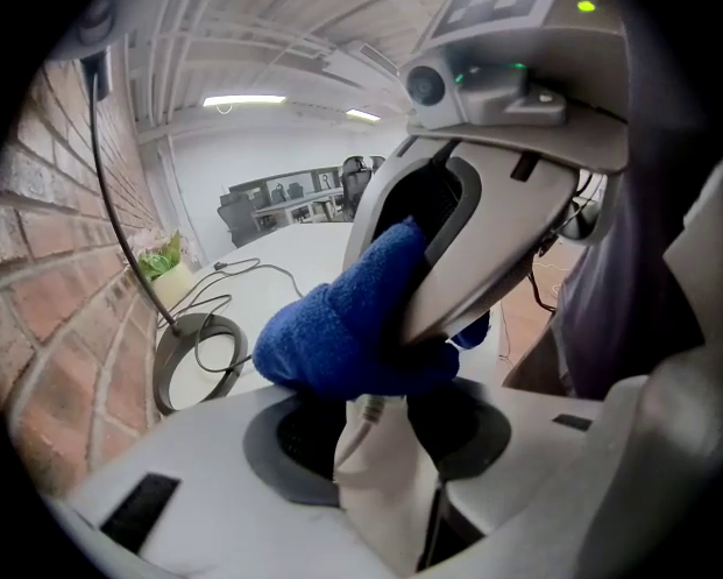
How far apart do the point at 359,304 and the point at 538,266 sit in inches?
88.91

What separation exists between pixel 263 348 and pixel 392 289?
0.196ft

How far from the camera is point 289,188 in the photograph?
3.633 metres

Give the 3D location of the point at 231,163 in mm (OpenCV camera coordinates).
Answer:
(-2624, -2440, 2604)

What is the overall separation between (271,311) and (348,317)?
0.699 ft

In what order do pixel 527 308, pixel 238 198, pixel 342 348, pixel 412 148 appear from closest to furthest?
pixel 342 348 < pixel 412 148 < pixel 527 308 < pixel 238 198

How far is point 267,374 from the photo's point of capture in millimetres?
66

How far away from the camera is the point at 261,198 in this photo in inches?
128.62

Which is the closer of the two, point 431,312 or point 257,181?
point 431,312

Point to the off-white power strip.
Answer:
(378, 506)

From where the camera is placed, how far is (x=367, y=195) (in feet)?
0.362

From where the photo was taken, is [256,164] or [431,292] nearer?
[431,292]

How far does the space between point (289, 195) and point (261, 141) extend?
4.496ft

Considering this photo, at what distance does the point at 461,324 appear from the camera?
0.068 metres

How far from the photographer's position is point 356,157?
1.587 m

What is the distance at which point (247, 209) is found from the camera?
2471mm

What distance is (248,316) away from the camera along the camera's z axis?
23.9cm

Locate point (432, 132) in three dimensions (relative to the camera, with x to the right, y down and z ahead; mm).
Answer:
(40, -93, 77)
